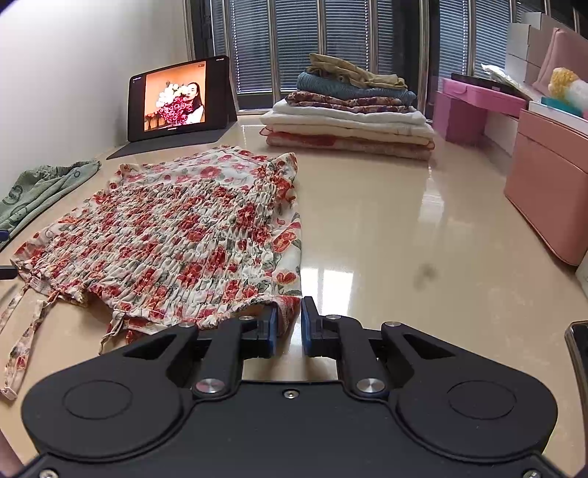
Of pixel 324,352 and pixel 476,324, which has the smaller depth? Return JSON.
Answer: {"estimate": "pixel 324,352"}
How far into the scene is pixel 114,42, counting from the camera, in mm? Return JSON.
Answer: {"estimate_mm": 475}
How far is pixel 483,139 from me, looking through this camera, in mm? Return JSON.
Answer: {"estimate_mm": 443}
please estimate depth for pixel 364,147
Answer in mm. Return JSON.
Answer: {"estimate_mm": 395}
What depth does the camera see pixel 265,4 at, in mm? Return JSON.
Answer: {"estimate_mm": 551}
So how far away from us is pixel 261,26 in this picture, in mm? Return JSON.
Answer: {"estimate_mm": 598}
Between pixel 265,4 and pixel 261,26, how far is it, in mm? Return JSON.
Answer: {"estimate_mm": 73}
